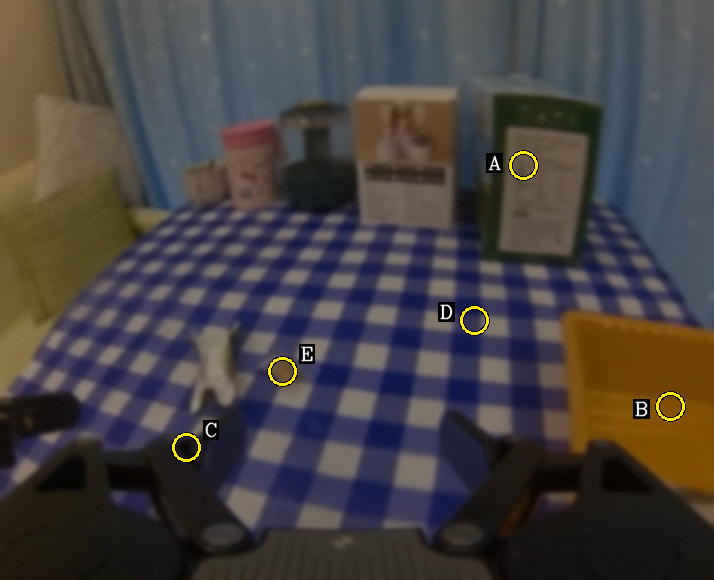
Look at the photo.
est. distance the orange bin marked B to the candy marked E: 35.4 cm.
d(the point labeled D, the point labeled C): 34.2 cm.
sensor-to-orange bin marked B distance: 27.3 cm.
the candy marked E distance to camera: 34.1 cm.
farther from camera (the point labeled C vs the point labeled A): The point labeled A.
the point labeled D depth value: 38.9 cm.
